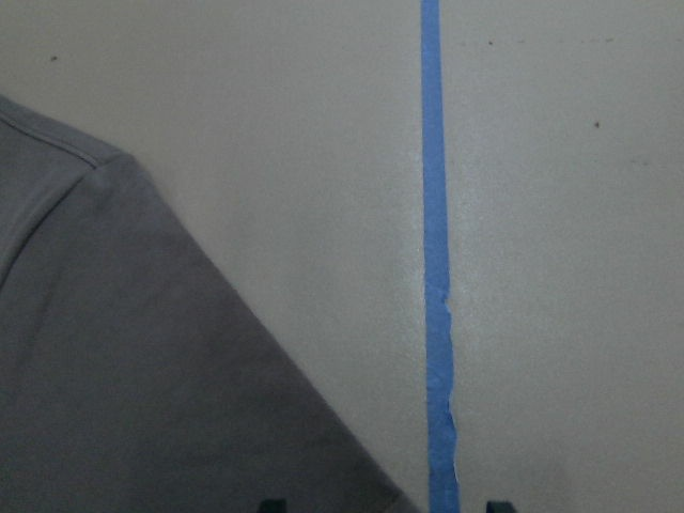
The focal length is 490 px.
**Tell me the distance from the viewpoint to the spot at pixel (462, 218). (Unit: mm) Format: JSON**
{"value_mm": 215}

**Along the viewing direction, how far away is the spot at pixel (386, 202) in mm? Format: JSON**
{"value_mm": 223}

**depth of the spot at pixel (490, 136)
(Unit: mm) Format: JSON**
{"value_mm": 236}

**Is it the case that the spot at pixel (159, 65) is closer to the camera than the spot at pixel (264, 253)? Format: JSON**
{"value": false}

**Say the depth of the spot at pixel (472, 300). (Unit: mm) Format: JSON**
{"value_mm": 197}

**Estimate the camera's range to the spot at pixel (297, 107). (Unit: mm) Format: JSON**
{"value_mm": 255}

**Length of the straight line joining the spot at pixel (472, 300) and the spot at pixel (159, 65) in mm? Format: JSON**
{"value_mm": 215}

